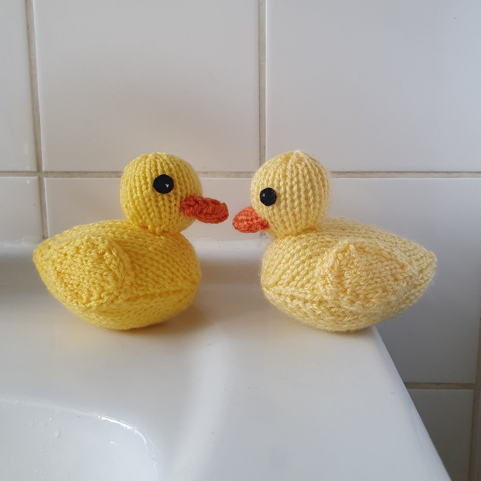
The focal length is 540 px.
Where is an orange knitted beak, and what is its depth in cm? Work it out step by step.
Pixel: (204, 209)
Endpoints: (180, 203), (228, 215)
Size in pixels = √((228 - 180)² + (215 - 203)²) = 49 px
Real size ≈ 3.0 cm
Distance = focal length × real size / size in pixels = 540 × 3.0 / 49 = 33.1 cm
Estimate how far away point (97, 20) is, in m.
0.403
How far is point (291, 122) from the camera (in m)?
0.410
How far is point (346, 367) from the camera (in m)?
0.304
